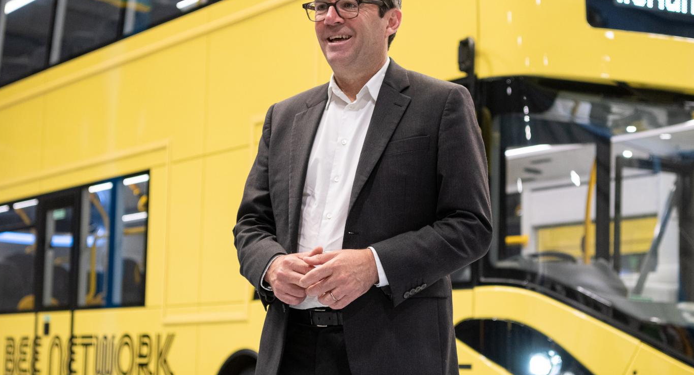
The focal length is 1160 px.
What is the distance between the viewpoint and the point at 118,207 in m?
7.66

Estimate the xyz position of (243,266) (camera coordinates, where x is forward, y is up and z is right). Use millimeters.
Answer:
(2649, -180, -236)

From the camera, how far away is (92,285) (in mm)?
7869

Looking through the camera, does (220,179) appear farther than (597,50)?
Yes

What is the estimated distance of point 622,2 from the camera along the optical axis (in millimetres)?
5064

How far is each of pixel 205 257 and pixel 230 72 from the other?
108cm

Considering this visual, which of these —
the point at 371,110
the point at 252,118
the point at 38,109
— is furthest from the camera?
the point at 38,109

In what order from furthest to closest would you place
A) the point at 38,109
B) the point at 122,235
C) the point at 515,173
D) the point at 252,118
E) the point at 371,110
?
the point at 38,109, the point at 122,235, the point at 252,118, the point at 515,173, the point at 371,110

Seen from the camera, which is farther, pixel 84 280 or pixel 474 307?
pixel 84 280

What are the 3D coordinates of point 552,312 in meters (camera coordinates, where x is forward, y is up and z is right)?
(4.62, -0.50, 0.82)

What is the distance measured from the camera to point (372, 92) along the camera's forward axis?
8.69 ft

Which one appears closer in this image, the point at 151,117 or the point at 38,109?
the point at 151,117

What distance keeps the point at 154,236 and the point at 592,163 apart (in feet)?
10.7

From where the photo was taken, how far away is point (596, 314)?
462cm

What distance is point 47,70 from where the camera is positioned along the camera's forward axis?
29.1 feet

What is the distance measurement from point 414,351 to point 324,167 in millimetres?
476

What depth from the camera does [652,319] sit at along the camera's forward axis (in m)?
4.65

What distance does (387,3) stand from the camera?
103 inches

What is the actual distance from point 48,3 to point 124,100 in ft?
6.10

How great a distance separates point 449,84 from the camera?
262cm

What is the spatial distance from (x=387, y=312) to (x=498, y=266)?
7.70 feet

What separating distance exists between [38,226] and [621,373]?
17.4ft

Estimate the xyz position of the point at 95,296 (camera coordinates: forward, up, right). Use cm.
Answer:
(781, -73, -169)
